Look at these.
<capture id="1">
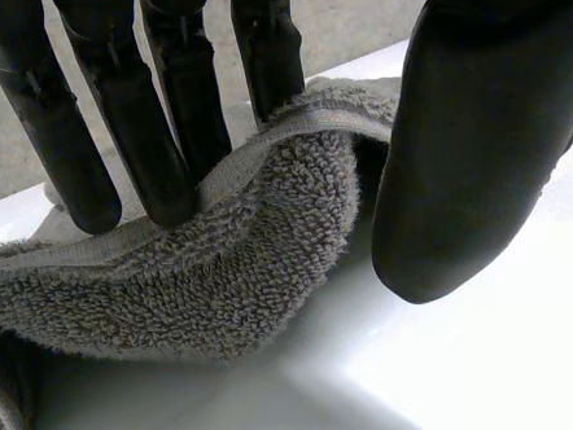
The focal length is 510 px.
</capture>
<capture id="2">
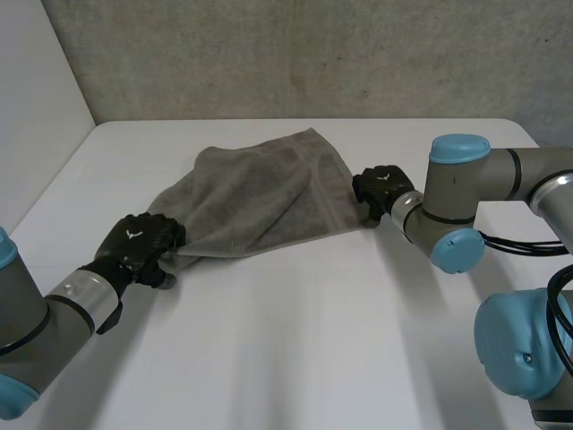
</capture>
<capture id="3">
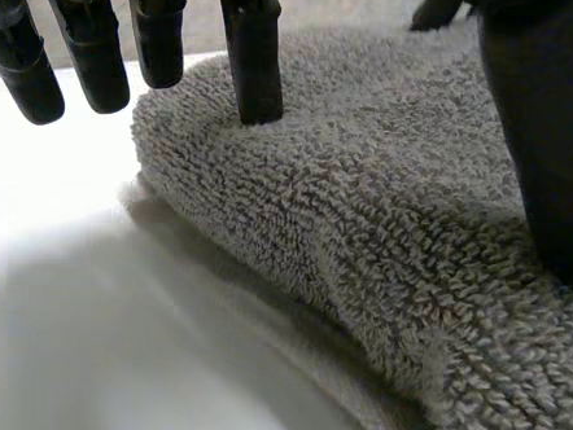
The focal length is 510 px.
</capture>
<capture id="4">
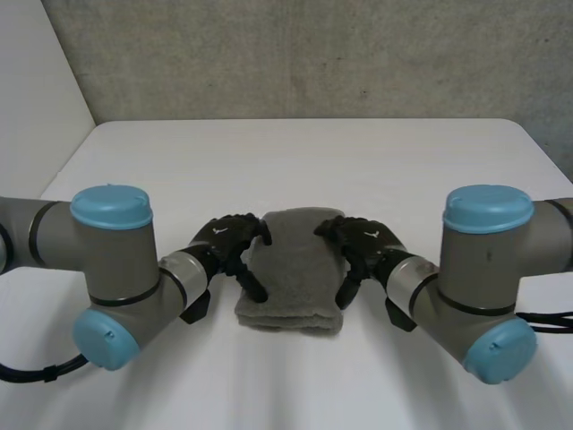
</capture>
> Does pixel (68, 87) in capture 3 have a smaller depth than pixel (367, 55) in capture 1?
Yes
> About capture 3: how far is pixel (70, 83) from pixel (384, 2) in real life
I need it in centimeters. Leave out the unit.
59.4
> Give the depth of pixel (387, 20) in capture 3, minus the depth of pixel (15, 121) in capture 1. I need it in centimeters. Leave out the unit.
34.3
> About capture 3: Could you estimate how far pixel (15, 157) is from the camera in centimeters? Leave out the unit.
39.4
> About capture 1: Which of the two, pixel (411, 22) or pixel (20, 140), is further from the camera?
pixel (411, 22)
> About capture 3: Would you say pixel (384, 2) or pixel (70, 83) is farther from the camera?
pixel (384, 2)
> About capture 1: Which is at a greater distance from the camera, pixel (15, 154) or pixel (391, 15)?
pixel (391, 15)
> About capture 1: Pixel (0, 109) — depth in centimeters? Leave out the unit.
59.0
